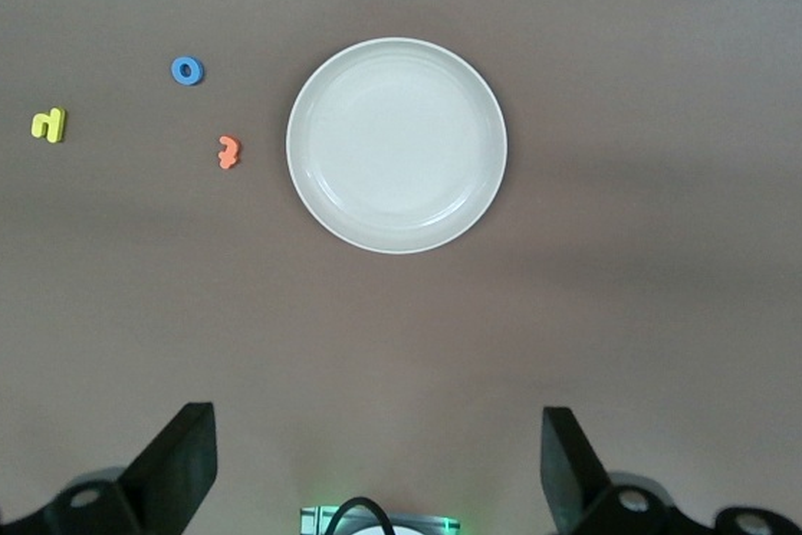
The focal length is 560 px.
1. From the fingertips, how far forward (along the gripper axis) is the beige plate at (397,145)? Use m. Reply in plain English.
Only counting the approach direction, the beige plate is forward of the fingertip plane by 0.37m.
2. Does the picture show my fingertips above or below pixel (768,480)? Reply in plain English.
In the picture, the fingertips are above pixel (768,480).
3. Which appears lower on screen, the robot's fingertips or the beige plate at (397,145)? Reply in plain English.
In the image, the robot's fingertips appear lower than the beige plate at (397,145).
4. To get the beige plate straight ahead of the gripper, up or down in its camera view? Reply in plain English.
To point straight at the beige plate, the robot's hand shifts in its camera picture up.
